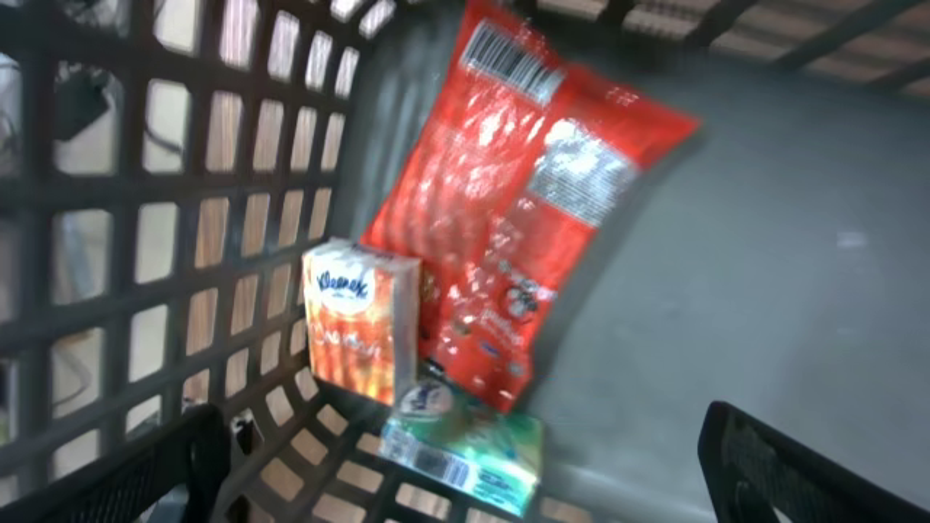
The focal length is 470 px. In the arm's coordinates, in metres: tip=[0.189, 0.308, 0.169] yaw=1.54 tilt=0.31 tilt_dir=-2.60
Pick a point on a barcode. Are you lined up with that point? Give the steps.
Barcode: pixel (491, 55)
Going straight down, the gripper lands at: (509, 287)
Gap right in the picture ≈ -0.010 m
Gap up in the picture ≈ 0.097 m
Picture right, in the arm's axes = (cos(yaw), sin(yaw)) = (cos(1.54), sin(1.54)) = (0.031, 1.000)
Picture up, in the arm's axes = (-sin(yaw), cos(yaw)) = (-1.000, 0.031)
Move = gap right × picture right + gap up × picture up = -0.010 × (0.031, 1.000) + 0.097 × (-1.000, 0.031) = (-0.097, -0.007) m
Goal = tip + move = (0.189, 0.308) + (-0.097, -0.007) = (0.092, 0.301) m
Length of the move = √((-0.097)² + (-0.007)²) = 0.097 m
Lined up (within 0.02 m)? 0.097 ≥ 0.02, so no
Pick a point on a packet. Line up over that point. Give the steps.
Packet: pixel (359, 281)
Going straight down, the gripper lands at: (509, 287)
Gap right in the picture ≈ -0.065 m
Gap up in the picture ≈ 0.002 m
Picture right, in the arm's axes = (cos(yaw), sin(yaw)) = (cos(1.54), sin(1.54)) = (0.031, 1.000)
Picture up, in the arm's axes = (-sin(yaw), cos(yaw)) = (-1.000, 0.031)
Move = gap right × picture right + gap up × picture up = -0.065 × (0.031, 1.000) + 0.002 × (-1.000, 0.031) = (-0.004, -0.065) m
Goal = tip + move = (0.189, 0.308) + (-0.004, -0.065) = (0.185, 0.243) m
Length of the move = √((-0.004)² + (-0.065)²) = 0.065 m
Lined up before moving (within 0.02 m)? 0.065 ≥ 0.02, so no
